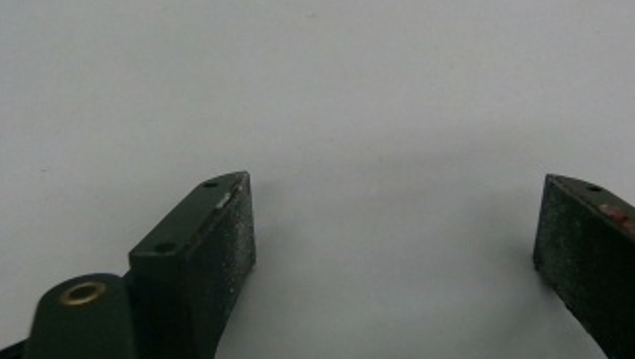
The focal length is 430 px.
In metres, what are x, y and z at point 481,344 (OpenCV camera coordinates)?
(0.039, 0.039, 0.098)

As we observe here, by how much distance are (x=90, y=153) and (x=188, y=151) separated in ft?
0.10

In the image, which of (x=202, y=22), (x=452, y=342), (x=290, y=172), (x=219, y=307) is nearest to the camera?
(x=219, y=307)

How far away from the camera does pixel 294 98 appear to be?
0.14m

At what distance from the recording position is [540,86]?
0.13 meters

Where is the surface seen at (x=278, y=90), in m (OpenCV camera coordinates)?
(-0.012, -0.029, 0.138)

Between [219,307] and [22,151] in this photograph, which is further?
[22,151]

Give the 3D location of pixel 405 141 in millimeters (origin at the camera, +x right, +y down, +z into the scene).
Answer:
(26, -11, 125)

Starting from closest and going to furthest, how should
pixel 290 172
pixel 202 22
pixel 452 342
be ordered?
1. pixel 452 342
2. pixel 290 172
3. pixel 202 22

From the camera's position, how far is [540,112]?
12.6 centimetres

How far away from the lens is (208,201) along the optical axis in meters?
0.08

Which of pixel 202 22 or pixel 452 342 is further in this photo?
pixel 202 22

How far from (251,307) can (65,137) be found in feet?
0.27

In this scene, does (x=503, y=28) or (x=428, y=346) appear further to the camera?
(x=503, y=28)

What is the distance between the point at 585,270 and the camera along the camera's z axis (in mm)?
75

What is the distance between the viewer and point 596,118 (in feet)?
0.40

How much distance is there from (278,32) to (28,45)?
3.46 inches

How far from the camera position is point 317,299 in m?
0.11

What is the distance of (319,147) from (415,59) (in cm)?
4.6

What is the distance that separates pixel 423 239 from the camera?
111 millimetres

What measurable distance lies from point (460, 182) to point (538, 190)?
0.072 feet

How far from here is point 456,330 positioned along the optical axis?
0.10m

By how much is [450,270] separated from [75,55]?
0.14 m
